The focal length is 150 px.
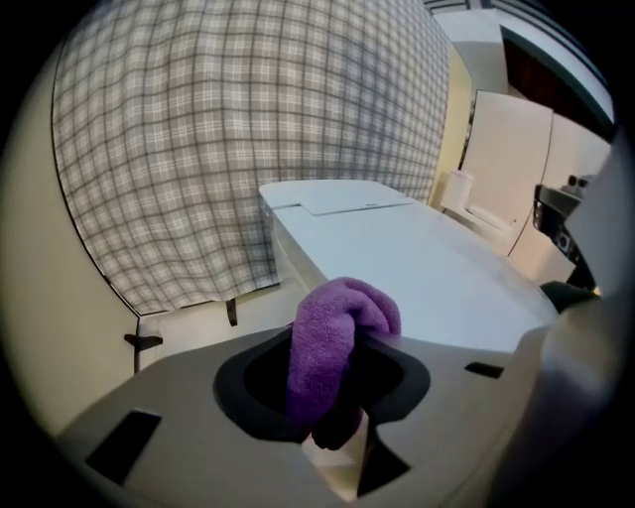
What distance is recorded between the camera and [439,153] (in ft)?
2.672

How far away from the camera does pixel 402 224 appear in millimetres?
223

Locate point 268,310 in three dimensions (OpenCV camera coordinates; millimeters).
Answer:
(-218, 251, 604)

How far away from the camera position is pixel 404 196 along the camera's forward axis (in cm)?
37.0

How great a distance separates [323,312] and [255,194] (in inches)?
17.17

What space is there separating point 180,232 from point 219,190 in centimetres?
17.7

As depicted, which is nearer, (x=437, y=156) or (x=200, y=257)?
(x=200, y=257)

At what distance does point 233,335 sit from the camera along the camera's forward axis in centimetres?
49.6

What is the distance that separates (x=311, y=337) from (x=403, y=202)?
0.362m

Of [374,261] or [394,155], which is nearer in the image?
[374,261]

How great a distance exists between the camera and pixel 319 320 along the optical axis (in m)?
0.077

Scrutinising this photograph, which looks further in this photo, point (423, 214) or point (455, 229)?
point (423, 214)

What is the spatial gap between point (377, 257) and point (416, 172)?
973 millimetres

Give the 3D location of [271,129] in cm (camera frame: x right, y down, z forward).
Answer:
(-13.1, -34.0, 33.5)

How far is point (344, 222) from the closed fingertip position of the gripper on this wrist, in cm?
13.7

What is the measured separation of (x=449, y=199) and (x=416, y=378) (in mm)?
1434

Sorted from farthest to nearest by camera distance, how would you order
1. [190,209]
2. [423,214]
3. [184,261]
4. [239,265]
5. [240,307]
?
[240,307] > [239,265] > [184,261] > [190,209] > [423,214]

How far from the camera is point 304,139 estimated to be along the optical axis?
392 millimetres

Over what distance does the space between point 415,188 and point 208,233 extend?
115.5 cm

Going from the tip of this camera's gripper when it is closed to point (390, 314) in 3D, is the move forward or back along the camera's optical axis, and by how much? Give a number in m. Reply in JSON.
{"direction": "back", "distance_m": 0.023}

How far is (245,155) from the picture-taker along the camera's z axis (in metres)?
0.342

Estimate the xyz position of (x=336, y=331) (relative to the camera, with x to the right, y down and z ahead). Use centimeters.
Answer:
(1.0, 4.3, 7.5)

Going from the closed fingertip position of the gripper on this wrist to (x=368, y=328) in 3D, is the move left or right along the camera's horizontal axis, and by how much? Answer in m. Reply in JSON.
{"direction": "right", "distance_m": 0.023}

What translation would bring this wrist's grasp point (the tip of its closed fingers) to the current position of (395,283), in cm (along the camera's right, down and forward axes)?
(6.2, -2.5, 1.7)

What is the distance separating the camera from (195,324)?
489mm

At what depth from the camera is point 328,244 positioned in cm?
16.0

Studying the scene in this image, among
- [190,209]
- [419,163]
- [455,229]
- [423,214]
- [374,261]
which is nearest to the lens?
[374,261]
